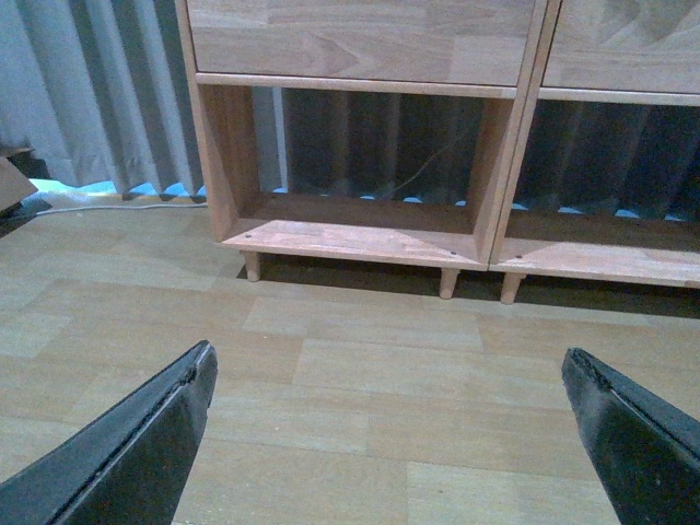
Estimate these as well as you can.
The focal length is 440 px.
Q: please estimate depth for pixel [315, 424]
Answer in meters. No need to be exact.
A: Approximately 0.72 meters.
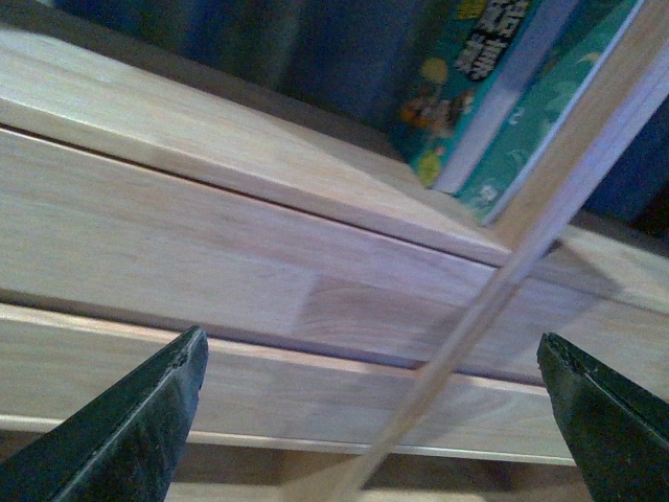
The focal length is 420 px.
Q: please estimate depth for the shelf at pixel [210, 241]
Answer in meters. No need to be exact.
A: Approximately 0.32 meters.
